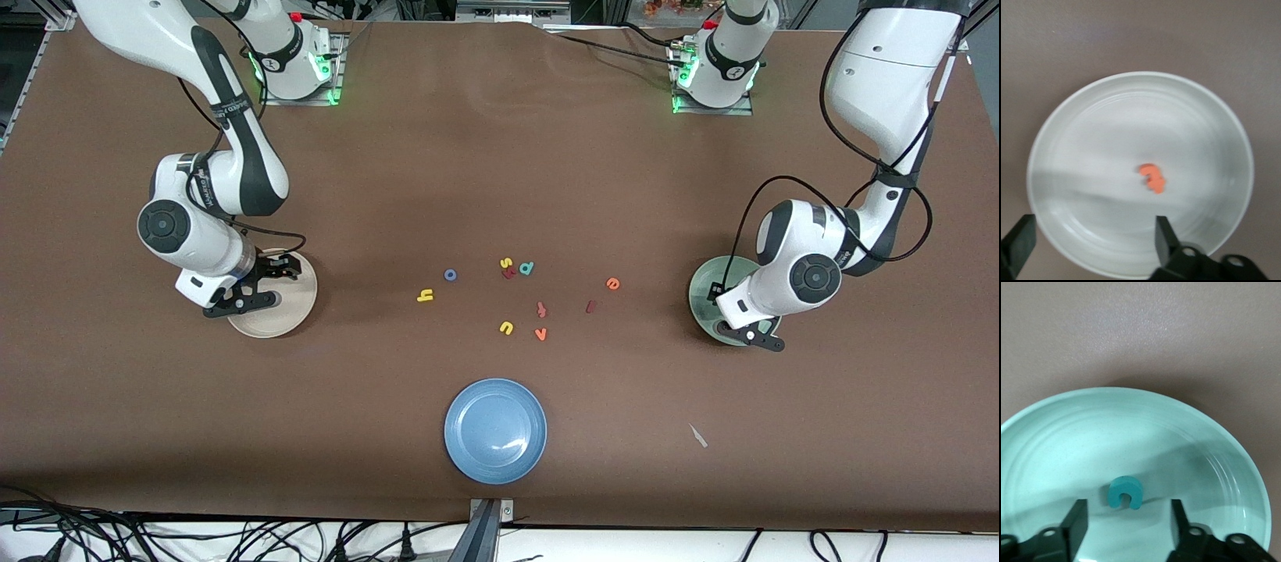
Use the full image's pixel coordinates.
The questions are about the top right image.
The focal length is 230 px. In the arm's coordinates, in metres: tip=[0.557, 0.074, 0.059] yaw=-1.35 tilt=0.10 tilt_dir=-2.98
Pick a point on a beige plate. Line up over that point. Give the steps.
Beige plate: at (1087, 146)
Going straight down, the gripper lands at: (1100, 189)
Gap right in the picture ≈ -0.011 m
Gap up in the picture ≈ 0.043 m
Picture right, in the arm's axes = (cos(yaw), sin(yaw)) = (cos(-1.35), sin(-1.35)) = (0.219, -0.976)
Picture up, in the arm's axes = (-sin(yaw), cos(yaw)) = (0.976, 0.219)
Move = gap right · picture right + gap up · picture up = -0.011 · (0.219, -0.976) + 0.043 · (0.976, 0.219) = (0.040, 0.020) m
Goal = tip + move = (0.557, 0.074) + (0.040, 0.020) = (0.597, 0.094) m
Distance to move = √(0.040² + 0.020²) = 0.045 m
Lined up already (within 0.02 m)? 0.045 ≥ 0.02, so no
